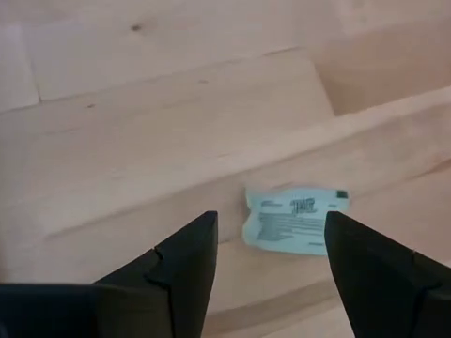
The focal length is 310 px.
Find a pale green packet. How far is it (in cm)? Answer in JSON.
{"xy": [283, 228], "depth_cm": 15.5}
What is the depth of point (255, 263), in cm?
15.0
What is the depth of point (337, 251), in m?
0.090
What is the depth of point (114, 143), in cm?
15.2
